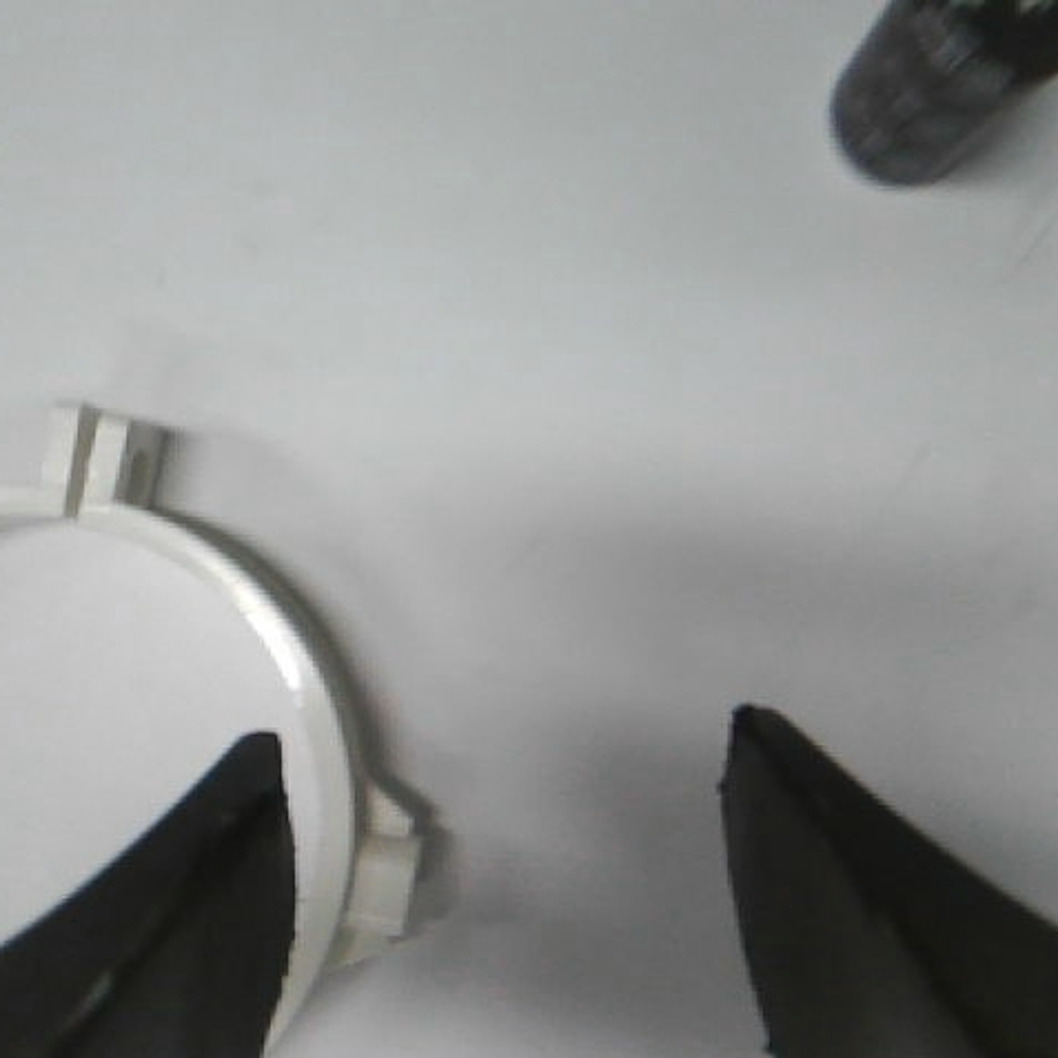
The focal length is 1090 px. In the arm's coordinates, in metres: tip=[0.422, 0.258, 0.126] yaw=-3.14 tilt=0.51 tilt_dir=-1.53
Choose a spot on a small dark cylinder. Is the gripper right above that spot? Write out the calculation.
Small dark cylinder: pixel (941, 67)
Spot straight below the gripper: (535, 742)
Error right in the image ≈ 0.068 m
Error up in the image ≈ 0.108 m
Image right, in the arm's axes = (cos(yaw), sin(yaw)) = (cos(-3.14), sin(-3.14)) = (-1.000, -0.002)
Image up, in the arm's axes = (-sin(yaw), cos(yaw)) = (0.002, -1.000)
Move = error right · image right + error up · image up = 0.068 · (-1.000, -0.002) + 0.108 · (0.002, -1.000) = (-0.068, -0.108) m
Goal = tip + move = (0.422, 0.258) + (-0.068, -0.108) = (0.354, 0.150) m
Distance to move = √((-0.068)² + (-0.108)²) = 0.128 m
Lined up (within 0.02 m)? 0.128 ≥ 0.02, so no
